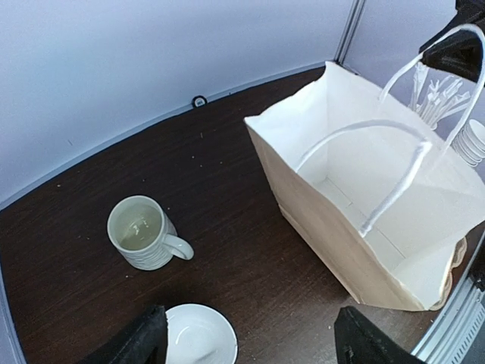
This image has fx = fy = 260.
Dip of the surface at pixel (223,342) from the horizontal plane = 61 degrees
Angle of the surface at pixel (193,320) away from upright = 32 degrees
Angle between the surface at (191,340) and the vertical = 80 degrees
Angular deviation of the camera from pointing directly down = 33 degrees
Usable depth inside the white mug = 7.5 centimeters
